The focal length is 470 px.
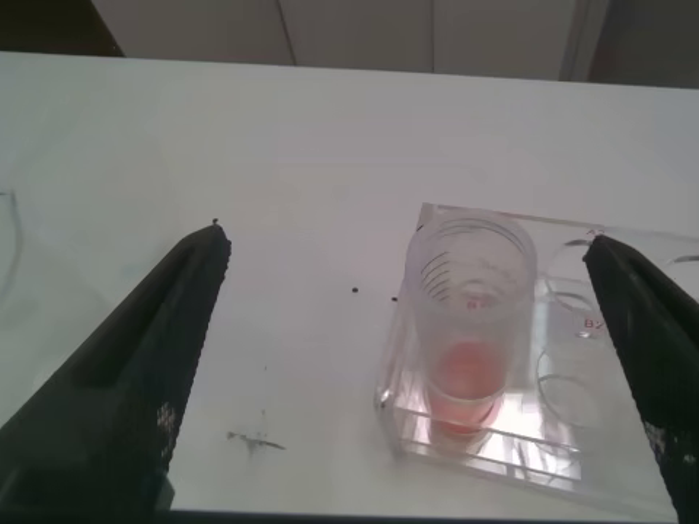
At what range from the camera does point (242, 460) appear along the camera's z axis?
8.16 inches

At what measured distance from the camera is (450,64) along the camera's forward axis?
1051 mm

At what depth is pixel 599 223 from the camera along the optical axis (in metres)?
0.243

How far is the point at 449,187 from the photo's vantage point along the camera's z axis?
0.881 ft

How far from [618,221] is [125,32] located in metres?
1.240

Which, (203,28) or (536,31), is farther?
(203,28)

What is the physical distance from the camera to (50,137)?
34.8 centimetres

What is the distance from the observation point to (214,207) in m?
0.286

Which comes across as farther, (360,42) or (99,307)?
(360,42)

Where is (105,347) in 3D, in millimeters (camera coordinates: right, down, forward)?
(-42, 15, 84)

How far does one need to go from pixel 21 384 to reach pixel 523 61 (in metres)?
0.929

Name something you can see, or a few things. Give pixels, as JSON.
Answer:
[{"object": "red-pigment tube", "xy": [466, 335]}]

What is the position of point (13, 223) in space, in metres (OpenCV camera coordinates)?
(-0.213, -0.025, 0.307)

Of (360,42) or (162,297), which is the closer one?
(162,297)

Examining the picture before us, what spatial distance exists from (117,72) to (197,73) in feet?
0.228

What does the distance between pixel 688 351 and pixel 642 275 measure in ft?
0.074

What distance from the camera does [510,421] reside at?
19.5 cm

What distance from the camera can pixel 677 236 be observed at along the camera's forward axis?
0.232 meters
